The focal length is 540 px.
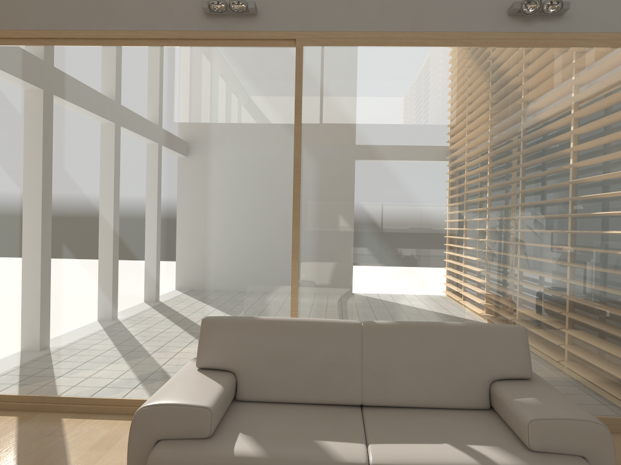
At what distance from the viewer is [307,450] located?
2240mm

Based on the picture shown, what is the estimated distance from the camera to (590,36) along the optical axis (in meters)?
3.62

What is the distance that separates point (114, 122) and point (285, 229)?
1428 mm

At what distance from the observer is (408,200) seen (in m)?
3.69

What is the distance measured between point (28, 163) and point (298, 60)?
2.05m

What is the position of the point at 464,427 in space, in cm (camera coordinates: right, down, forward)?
(72, 91, 251)

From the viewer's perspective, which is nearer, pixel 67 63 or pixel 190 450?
pixel 190 450

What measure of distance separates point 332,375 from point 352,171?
148 cm

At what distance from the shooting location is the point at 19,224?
12.6 feet

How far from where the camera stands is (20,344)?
3.85 metres

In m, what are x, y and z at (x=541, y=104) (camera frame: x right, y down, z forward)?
(1.57, -0.87, 3.64)

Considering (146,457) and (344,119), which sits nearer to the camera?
(146,457)

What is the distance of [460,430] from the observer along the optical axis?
97.8 inches

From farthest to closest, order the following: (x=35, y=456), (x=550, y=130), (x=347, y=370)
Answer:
(x=550, y=130), (x=35, y=456), (x=347, y=370)

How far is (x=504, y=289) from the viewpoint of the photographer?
3666mm

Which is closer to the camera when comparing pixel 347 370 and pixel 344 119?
pixel 347 370

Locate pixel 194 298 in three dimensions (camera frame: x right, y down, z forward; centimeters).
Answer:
(-82, 46, 379)

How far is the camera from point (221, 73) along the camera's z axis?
148 inches

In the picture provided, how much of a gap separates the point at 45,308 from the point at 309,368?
7.05ft

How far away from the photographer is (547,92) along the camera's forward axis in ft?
11.9

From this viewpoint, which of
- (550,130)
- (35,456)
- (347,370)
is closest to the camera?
(347,370)

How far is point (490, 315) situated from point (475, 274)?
0.30m

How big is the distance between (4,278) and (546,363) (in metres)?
3.84
